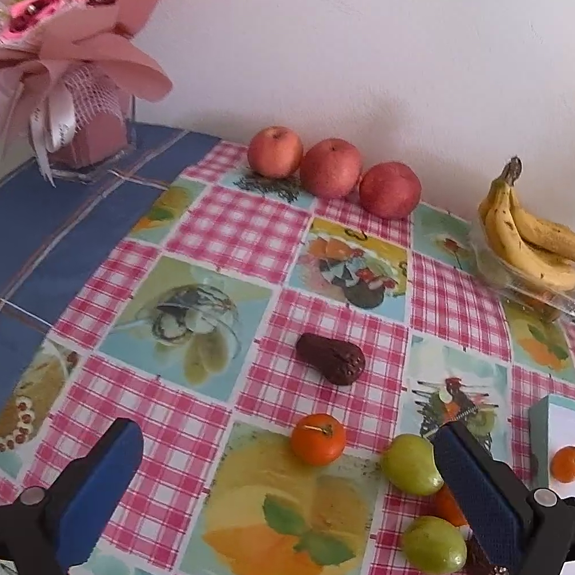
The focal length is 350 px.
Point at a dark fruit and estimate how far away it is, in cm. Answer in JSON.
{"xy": [338, 360], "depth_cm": 25.5}
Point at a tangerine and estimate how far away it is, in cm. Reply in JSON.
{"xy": [319, 438], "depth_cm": 21.5}
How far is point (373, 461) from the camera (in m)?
0.239
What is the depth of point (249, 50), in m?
0.383
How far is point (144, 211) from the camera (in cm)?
35.7
